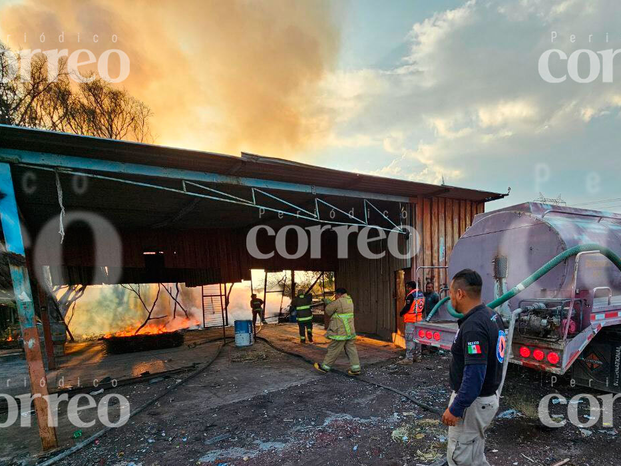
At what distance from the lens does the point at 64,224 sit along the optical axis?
30.5 feet

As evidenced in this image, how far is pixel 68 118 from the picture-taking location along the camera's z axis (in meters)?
14.0

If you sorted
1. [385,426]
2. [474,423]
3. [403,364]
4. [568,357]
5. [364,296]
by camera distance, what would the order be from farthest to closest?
[364,296] → [403,364] → [385,426] → [568,357] → [474,423]

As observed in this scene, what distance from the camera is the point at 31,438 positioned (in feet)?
15.9

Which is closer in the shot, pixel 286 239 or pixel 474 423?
pixel 474 423

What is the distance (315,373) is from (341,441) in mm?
3044

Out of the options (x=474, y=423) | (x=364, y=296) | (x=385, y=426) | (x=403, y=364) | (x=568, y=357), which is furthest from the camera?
(x=364, y=296)

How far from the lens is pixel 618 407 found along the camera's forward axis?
4278 millimetres

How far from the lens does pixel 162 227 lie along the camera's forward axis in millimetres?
10507

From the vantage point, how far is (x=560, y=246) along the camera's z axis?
167 inches

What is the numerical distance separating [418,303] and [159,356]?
7819mm

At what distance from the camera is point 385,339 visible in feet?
33.5

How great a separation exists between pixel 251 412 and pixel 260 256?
7215 millimetres

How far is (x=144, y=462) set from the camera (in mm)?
3960

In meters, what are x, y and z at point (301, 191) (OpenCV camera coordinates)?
(-0.16, -0.92, 7.17)

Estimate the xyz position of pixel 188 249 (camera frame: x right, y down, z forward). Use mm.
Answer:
(-3967, 541, 10905)

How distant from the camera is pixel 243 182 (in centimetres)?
648

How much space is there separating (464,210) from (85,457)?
396 inches

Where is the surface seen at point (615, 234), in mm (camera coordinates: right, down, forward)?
(4797, 27, 4708)

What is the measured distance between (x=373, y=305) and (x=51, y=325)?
34.4ft

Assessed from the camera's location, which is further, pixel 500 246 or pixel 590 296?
pixel 500 246

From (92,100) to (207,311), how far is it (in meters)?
11.1

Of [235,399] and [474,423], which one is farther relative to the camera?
[235,399]
